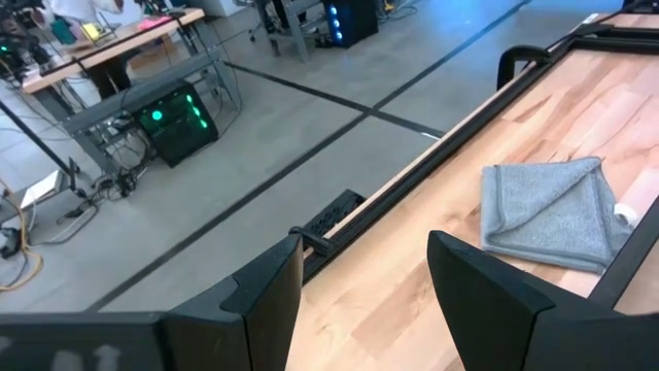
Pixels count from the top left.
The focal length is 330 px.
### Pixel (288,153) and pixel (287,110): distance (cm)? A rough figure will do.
It comes to 62 cm.

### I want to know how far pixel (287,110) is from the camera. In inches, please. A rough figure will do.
Roughly 107 in from the viewpoint.

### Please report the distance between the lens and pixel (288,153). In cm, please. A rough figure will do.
225 cm from the camera.

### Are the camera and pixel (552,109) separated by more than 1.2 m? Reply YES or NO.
NO

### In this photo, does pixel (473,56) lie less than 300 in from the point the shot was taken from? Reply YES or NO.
YES

